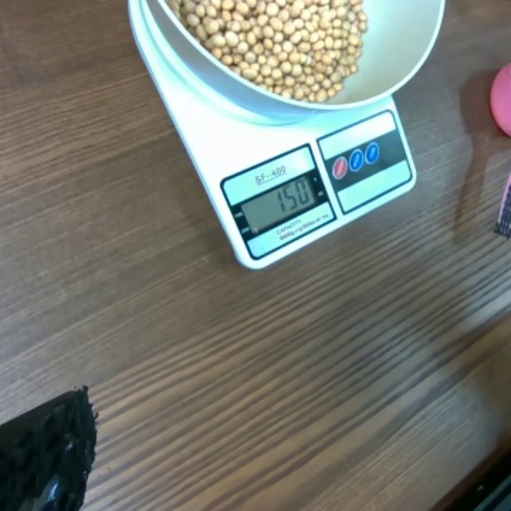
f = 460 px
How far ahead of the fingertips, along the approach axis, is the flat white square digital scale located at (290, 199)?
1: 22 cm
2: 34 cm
1
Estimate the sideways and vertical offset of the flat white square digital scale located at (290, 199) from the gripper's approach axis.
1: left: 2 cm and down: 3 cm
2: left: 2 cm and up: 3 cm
1
